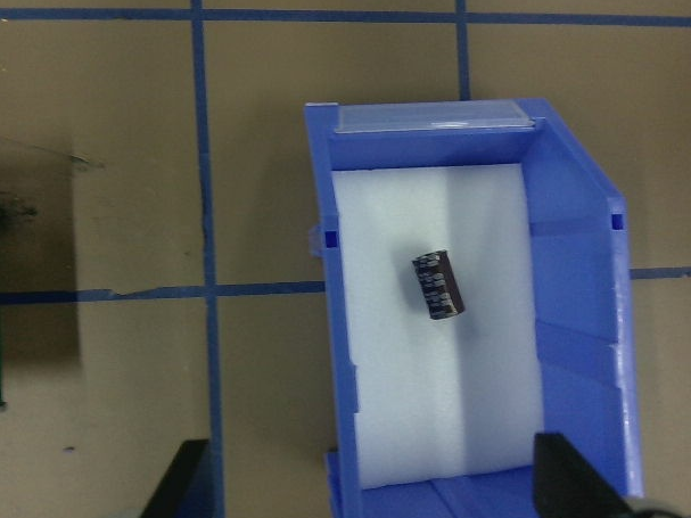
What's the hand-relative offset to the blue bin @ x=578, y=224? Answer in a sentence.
The gripper-frame move from the fingertips to the blue bin is 17.9 cm to the right, 5.7 cm up and 25.0 cm forward.
